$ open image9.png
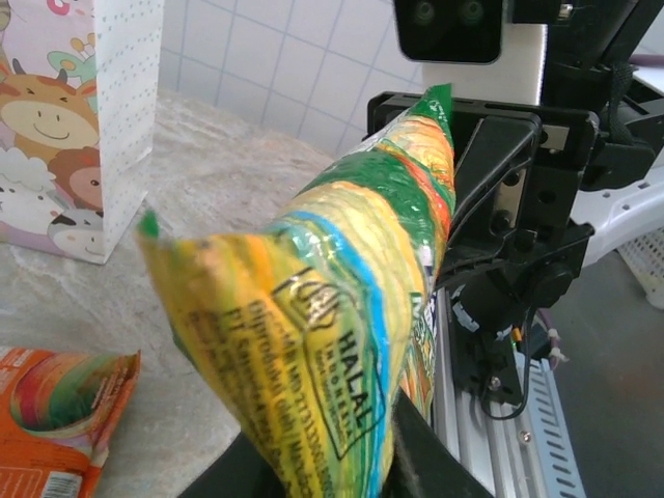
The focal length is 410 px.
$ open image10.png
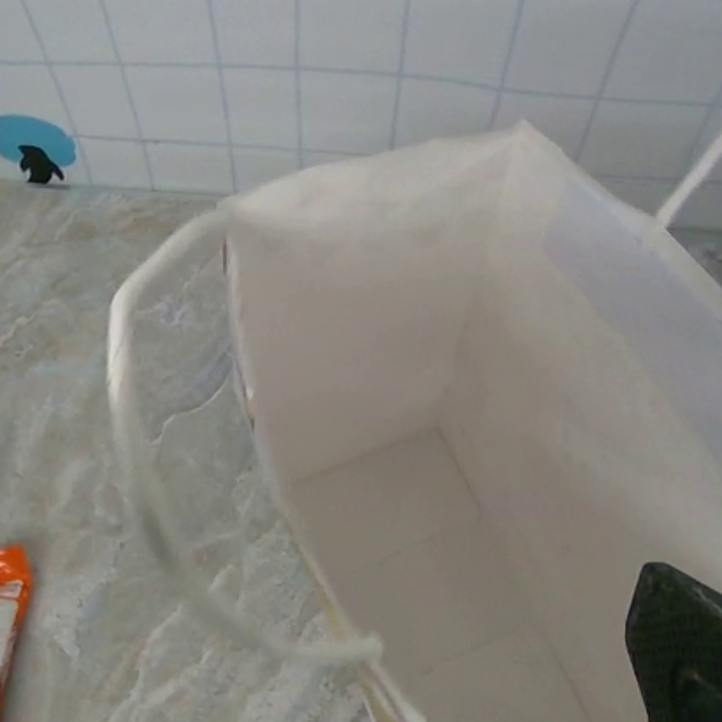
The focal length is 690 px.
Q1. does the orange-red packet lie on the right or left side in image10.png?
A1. left

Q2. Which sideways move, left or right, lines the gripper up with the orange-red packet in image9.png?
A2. left

